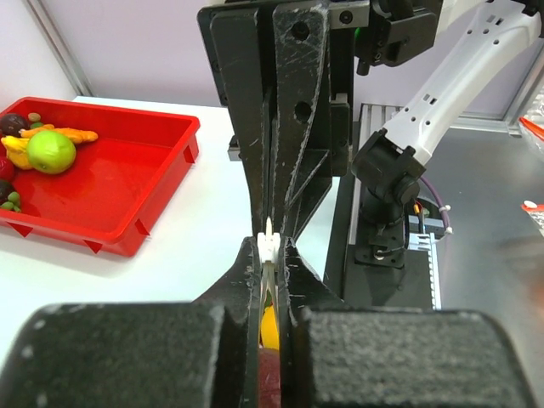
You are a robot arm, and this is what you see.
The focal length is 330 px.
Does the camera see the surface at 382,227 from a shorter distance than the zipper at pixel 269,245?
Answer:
no
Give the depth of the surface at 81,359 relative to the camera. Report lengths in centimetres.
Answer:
The depth is 3.1 centimetres.
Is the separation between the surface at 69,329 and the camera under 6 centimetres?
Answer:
yes
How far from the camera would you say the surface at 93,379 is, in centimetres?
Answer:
3.0 centimetres, roughly.
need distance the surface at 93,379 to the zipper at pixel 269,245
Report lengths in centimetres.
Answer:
10.6 centimetres
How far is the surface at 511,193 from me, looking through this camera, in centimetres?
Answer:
The camera is 55.9 centimetres from the surface at 511,193.
